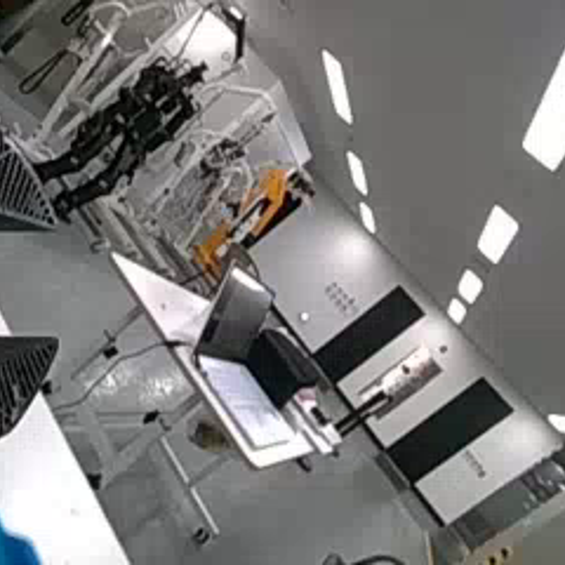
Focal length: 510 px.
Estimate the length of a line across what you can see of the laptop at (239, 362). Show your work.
True span ~ 36.8 cm
Edge pixels: (226, 275), (252, 442)
Span in pixels = sqrt((252 - 226)**2 + (442 - 275)**2) = 169 px
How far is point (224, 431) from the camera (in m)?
1.009
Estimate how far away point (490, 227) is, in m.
4.851
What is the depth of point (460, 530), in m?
8.169
